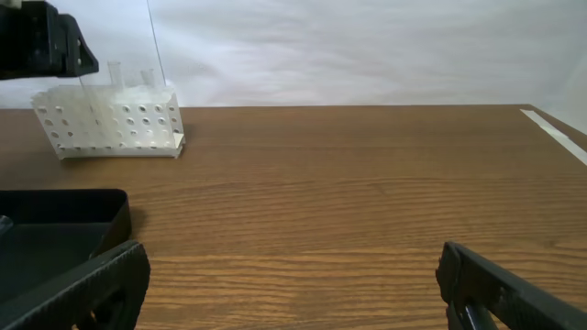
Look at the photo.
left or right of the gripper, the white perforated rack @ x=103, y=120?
Left, as far as I can tell.
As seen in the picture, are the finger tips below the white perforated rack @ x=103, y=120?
Yes.
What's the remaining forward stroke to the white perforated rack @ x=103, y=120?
0.300 m forward.
